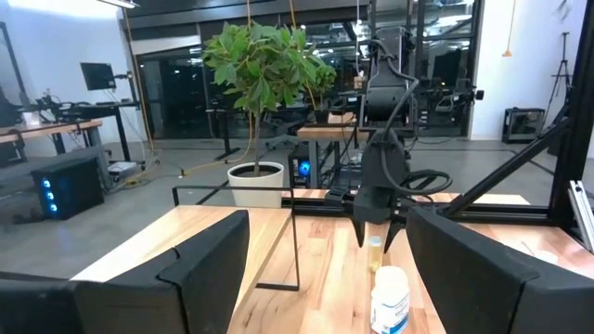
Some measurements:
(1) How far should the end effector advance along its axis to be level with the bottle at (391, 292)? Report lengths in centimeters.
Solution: 21.1
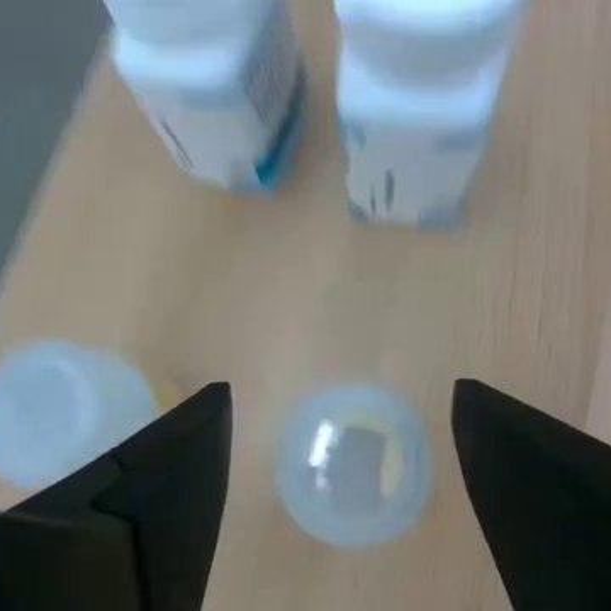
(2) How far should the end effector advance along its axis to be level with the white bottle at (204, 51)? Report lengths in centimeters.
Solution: 4.8
